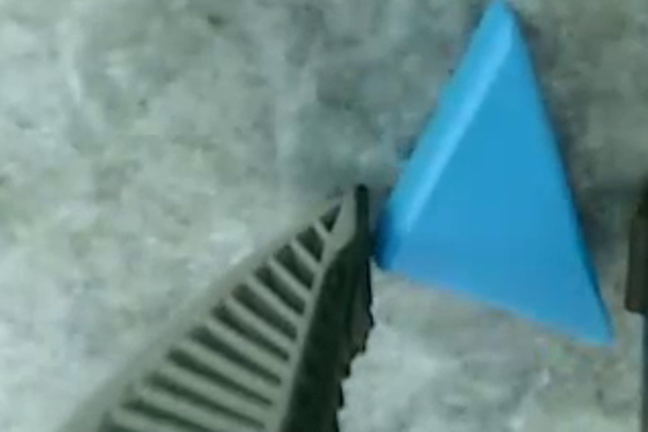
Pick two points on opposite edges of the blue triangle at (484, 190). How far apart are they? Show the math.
True size ~ 2.3 cm
Endpoints: (381, 222), (563, 167)
Size in pixels = sqrt((563 - 381)**2 + (222 - 167)**2) = 190 px
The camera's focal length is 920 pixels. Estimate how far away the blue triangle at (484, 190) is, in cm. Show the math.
Depth = focal length * true size / size in pixels = 920 * 2.3 / 190 = 11.1 cm
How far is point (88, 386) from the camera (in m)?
0.124
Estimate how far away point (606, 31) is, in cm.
10.6
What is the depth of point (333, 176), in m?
0.112
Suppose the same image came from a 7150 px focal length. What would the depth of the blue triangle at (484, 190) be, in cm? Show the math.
Depth = focal length * true size / size in pixels = 7150 * 2.3 / 190 = 86.6 cm
